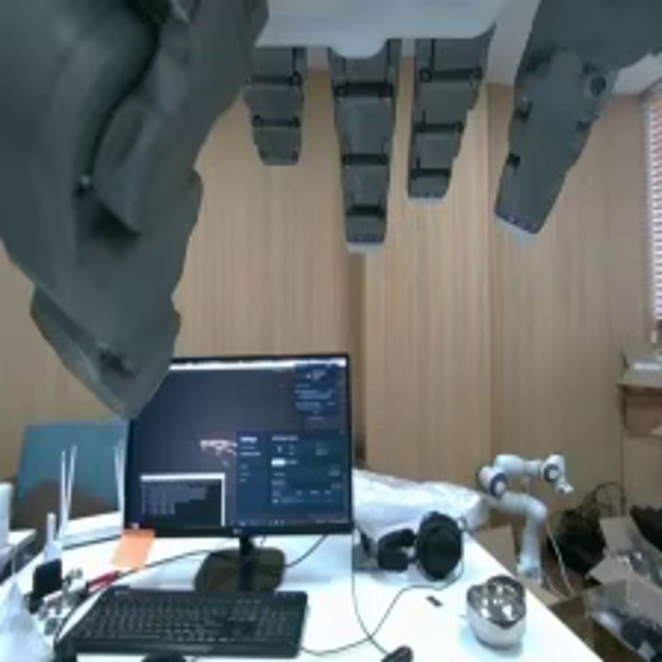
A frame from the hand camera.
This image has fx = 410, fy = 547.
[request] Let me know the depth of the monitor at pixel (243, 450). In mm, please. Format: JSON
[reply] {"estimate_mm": 989}
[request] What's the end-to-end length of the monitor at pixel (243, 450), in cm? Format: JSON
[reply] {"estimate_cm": 54.2}
